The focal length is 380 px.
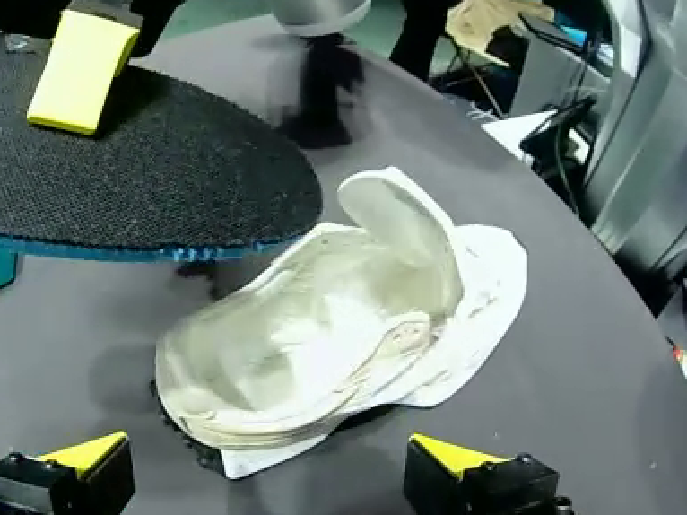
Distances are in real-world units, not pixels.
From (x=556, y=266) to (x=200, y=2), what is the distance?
4.356 m

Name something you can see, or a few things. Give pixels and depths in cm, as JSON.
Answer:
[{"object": "shoe", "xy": [336, 336], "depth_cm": 24.8}]

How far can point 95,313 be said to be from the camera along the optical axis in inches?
11.35

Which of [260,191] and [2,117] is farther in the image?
[260,191]

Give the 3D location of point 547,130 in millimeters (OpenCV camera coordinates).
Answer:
(482, -306, 760)

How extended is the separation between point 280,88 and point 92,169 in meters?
0.503

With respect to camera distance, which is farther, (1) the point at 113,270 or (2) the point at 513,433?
(1) the point at 113,270

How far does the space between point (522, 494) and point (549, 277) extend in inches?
12.79

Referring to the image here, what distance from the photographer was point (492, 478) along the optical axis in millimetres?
71

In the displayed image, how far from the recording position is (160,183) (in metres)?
0.090

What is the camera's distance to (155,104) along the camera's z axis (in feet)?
0.354

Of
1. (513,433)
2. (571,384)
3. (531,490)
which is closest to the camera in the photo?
(531,490)

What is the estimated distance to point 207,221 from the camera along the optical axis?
93 mm

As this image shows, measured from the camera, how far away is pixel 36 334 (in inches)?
10.54

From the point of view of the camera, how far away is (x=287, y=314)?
23.2 cm

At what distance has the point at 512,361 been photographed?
0.285 metres

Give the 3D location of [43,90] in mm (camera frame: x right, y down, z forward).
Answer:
(-77, -49, 72)

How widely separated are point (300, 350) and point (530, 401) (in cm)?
19.0
